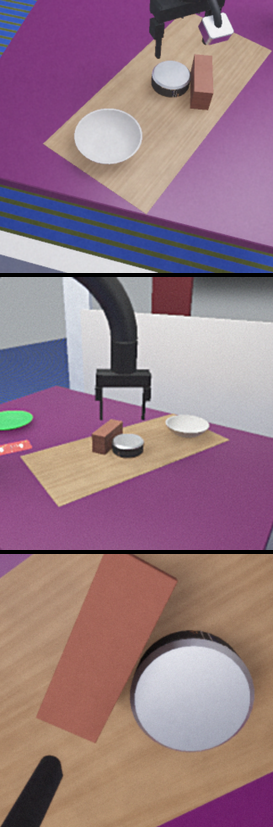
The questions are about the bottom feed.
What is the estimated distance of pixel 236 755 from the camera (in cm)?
24.3

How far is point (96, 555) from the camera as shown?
0.631ft

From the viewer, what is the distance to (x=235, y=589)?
18.9 centimetres

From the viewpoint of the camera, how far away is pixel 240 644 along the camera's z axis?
20.4cm

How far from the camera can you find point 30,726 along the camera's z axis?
0.254 meters

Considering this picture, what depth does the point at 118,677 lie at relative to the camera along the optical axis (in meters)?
0.166
